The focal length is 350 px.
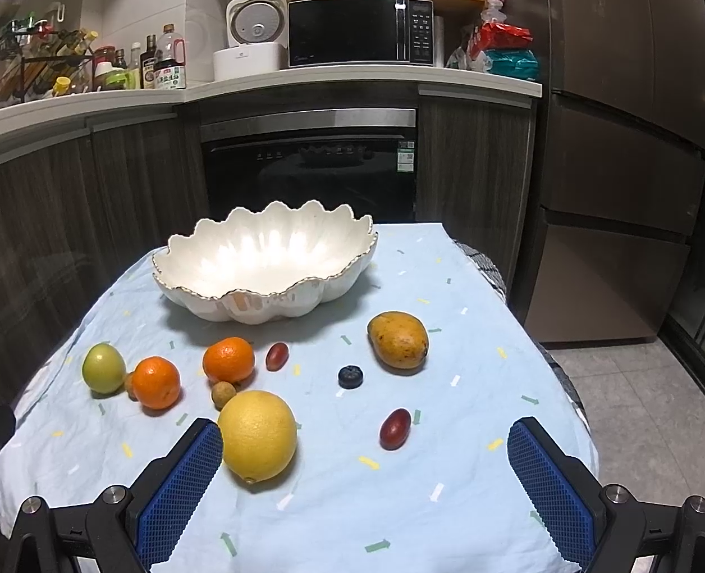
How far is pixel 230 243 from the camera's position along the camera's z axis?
505 mm

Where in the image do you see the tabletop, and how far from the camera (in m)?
(416, 522), 0.169 m

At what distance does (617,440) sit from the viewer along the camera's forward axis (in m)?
0.677

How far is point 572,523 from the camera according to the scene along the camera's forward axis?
53 millimetres

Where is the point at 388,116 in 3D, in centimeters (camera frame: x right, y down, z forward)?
(8.9, -44.3, 81.6)

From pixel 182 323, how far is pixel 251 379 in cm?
14.3

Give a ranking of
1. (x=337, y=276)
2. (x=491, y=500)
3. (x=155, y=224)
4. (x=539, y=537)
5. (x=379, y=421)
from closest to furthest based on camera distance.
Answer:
(x=539, y=537) < (x=491, y=500) < (x=379, y=421) < (x=337, y=276) < (x=155, y=224)

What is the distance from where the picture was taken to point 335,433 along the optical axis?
237 millimetres

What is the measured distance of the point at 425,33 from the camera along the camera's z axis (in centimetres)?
84.5

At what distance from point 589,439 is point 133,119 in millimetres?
911

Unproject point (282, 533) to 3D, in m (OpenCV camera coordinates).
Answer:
(-0.044, 0.144, 0.163)

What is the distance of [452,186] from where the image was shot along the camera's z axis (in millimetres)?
903

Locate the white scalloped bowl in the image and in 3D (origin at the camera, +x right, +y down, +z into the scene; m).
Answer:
(270,269), at (-0.116, -0.024, 0.480)

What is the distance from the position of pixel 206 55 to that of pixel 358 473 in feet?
4.677

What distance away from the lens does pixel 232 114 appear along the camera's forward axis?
81.4 cm

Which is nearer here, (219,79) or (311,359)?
(311,359)

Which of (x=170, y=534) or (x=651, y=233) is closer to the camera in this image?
(x=170, y=534)

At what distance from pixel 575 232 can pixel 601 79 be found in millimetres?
449

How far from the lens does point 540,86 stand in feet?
2.333
